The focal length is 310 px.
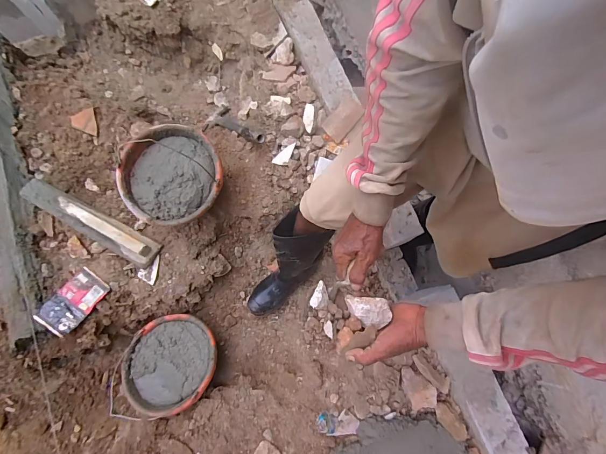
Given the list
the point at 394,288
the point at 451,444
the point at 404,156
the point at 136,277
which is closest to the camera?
the point at 404,156

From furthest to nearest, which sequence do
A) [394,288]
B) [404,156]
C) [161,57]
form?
1. [161,57]
2. [394,288]
3. [404,156]

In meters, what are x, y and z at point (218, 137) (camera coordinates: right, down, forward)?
(-0.280, -0.298, 1.046)

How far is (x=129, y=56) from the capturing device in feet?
3.84

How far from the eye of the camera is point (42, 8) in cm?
108.9

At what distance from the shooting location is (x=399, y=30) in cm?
32.6

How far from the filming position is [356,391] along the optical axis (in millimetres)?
810

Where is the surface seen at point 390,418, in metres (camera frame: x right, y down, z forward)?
(0.219, 0.476, 0.784)

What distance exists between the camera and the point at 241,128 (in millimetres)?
944

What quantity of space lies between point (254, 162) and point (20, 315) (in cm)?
73.6

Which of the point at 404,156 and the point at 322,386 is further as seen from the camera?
the point at 322,386

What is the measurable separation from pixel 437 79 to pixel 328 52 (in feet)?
2.56

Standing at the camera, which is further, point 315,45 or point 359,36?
point 359,36

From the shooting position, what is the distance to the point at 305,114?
0.96 m

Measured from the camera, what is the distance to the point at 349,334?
19.31 inches

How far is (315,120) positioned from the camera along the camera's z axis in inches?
37.10

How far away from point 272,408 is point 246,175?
0.64 metres

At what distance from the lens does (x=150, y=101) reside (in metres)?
1.16

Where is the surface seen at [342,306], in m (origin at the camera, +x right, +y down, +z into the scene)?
(0.067, 0.136, 0.537)

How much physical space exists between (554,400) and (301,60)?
127.1 centimetres

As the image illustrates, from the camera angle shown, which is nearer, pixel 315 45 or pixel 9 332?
pixel 9 332

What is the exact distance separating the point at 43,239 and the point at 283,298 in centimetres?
69.7

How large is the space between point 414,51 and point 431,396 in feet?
2.61
